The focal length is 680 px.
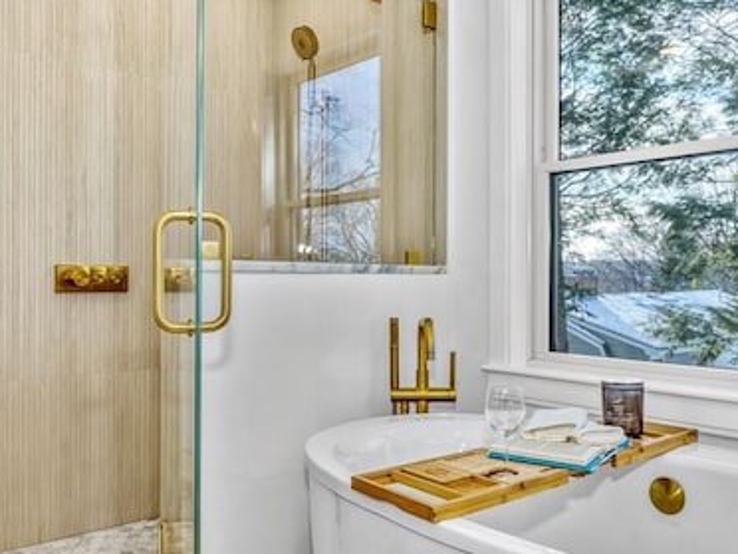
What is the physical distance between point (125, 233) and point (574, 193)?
66.3 inches

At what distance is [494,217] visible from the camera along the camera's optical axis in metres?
2.36

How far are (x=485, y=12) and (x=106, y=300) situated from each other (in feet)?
5.80

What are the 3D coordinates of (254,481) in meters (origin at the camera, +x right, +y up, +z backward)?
(-0.31, -0.56, -1.89)

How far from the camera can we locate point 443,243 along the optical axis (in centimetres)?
251

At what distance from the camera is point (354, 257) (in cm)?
227

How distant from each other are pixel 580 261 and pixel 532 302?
0.21 metres

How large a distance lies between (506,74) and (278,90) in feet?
2.55

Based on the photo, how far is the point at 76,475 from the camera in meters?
2.54

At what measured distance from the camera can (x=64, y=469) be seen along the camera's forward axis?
2518mm

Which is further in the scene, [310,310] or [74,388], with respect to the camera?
[74,388]

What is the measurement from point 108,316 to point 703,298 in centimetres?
208

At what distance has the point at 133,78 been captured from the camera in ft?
8.89

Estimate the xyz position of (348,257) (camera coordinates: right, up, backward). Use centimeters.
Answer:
(-7, 6, -226)

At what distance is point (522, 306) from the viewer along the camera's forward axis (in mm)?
2319

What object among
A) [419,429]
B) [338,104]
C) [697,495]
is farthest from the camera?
[338,104]

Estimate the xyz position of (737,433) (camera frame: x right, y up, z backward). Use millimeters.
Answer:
(948, -404, -1740)

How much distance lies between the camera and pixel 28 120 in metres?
2.50

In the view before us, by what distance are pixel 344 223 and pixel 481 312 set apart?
1.93ft

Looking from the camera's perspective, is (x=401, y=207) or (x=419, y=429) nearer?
(x=419, y=429)

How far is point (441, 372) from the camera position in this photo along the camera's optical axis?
240 centimetres

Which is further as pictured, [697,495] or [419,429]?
[419,429]

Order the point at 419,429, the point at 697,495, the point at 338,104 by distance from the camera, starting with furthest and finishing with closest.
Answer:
the point at 338,104 → the point at 419,429 → the point at 697,495
